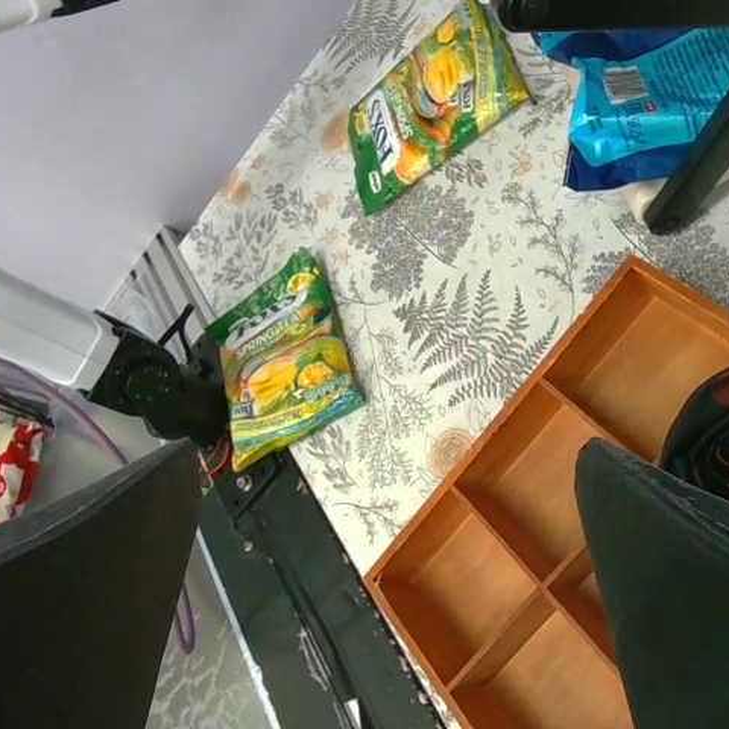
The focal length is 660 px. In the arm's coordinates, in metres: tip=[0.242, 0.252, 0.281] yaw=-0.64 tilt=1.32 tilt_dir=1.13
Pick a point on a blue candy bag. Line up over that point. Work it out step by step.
Blue candy bag: at (659, 75)
Spot straight below the gripper: (699, 554)
Offset right in the picture ≈ 0.038 m, after correcting for the viewing angle (in raw pixels, the point is left of the landing spot)
Offset up in the picture ≈ 0.259 m
Picture right, in the arm's axes = (cos(yaw), sin(yaw)) = (cos(-0.64), sin(-0.64)) = (0.802, -0.597)
Picture up, in the arm's axes = (-sin(yaw), cos(yaw)) = (0.597, 0.802)
Move = offset right × picture right + offset up × picture up = 0.038 × (0.802, -0.597) + 0.259 × (0.597, 0.802) = (0.185, 0.185) m
Target = tip + move = (0.242, 0.252) + (0.185, 0.185) = (0.427, 0.437) m
Length of the move = √(0.185² + 0.185²) = 0.262 m
Already lined up (within 0.02 m)? 0.262 ≥ 0.02, so no
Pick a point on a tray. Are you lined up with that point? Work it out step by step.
Tray: at (480, 580)
Spot straight below the gripper: (699, 554)
Offset right in the picture ≈ -0.134 m
Offset up in the picture ≈ -0.008 m
Picture right, in the arm's axes = (cos(yaw), sin(yaw)) = (cos(-0.64), sin(-0.64)) = (0.802, -0.597)
Picture up, in the arm's axes = (-sin(yaw), cos(yaw)) = (0.597, 0.802)
Move = offset right × picture right + offset up × picture up = -0.134 × (0.802, -0.597) + (-0.008) × (0.597, 0.802) = (-0.112, 0.074) m
Target = tip + move = (0.242, 0.252) + (-0.112, 0.074) = (0.130, 0.326) m
Length of the move = √((-0.112)² + 0.074²) = 0.134 m
Lined up (within 0.02 m)? 0.134 ≥ 0.02, so no
